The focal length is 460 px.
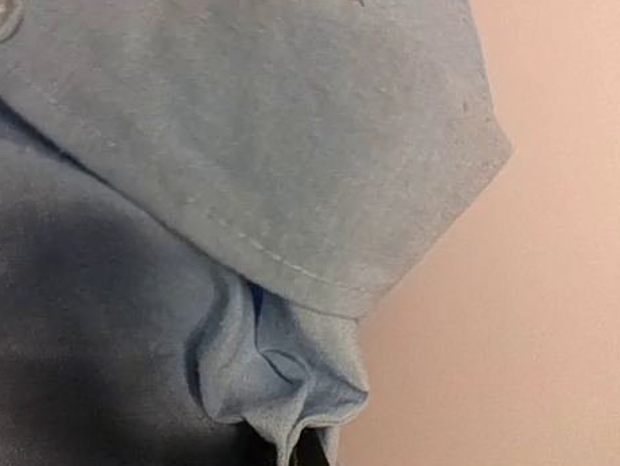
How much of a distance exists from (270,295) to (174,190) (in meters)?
0.032

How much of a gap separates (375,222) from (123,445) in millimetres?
78

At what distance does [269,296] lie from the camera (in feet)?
0.338

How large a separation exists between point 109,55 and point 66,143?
0.023 meters

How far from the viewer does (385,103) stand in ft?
0.346

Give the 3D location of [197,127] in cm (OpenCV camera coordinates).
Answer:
(-2.5, -2.4, 10.0)

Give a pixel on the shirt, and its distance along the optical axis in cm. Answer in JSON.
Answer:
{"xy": [26, 322], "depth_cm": 8.8}

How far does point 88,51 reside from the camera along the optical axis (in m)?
0.092

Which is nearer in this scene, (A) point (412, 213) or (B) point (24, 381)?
(B) point (24, 381)

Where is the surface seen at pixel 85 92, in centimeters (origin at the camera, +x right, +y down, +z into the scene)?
(-5.1, -3.2, 9.3)

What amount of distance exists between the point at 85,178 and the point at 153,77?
0.093 feet

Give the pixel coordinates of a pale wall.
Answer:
(591,282)

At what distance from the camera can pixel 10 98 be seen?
0.088 m

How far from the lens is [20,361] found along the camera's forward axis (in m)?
0.086

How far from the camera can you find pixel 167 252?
4.01 inches

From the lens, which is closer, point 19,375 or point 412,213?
point 19,375

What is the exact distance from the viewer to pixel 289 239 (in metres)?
0.105

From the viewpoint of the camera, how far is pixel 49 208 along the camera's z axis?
9.3 cm
